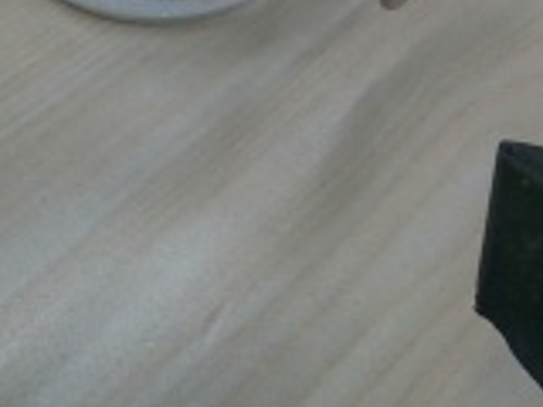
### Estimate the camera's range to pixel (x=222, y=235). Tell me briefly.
It's roughly 14.5 cm from the lens.

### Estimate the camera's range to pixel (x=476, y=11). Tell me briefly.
It's roughly 18.7 cm from the lens.

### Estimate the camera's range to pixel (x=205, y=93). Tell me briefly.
It's roughly 16.2 cm from the lens.

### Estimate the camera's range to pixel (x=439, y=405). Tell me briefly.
It's roughly 13.5 cm from the lens.

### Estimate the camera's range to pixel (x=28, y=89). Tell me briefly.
It's roughly 15.4 cm from the lens.

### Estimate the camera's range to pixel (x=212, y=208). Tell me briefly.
It's roughly 14.7 cm from the lens.

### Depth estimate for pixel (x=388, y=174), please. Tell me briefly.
Close to 15.8 cm.

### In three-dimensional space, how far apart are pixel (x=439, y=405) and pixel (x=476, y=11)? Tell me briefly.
Best guess: 9.9 cm.

